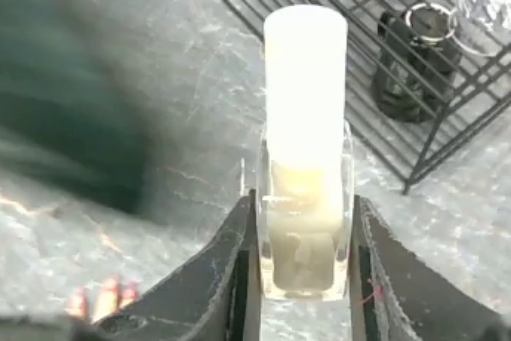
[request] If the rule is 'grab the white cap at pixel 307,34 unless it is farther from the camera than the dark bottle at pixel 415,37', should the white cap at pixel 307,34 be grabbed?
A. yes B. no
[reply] A.
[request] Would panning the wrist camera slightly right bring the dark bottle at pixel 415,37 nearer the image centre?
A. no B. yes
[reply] B.
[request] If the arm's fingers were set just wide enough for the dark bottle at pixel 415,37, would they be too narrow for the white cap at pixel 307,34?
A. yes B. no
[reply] B.
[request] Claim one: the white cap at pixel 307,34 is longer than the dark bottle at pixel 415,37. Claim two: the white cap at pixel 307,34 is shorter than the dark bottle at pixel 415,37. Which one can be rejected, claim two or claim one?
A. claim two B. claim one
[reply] B.
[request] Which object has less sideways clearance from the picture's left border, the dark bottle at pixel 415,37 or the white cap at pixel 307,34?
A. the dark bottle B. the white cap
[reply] B.
